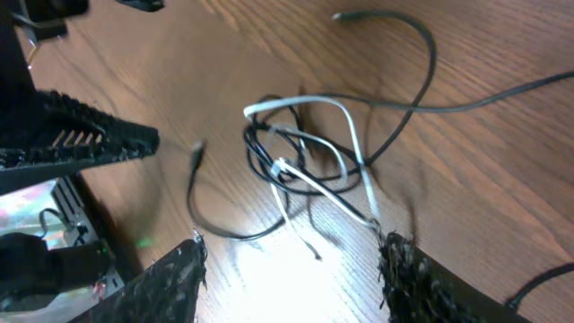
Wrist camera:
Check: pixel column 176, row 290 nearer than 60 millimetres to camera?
No

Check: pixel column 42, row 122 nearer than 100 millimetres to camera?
No

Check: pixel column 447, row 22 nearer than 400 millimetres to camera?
Yes

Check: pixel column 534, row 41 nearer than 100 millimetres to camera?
No

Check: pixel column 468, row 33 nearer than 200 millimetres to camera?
No

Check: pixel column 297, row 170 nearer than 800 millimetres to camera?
Yes

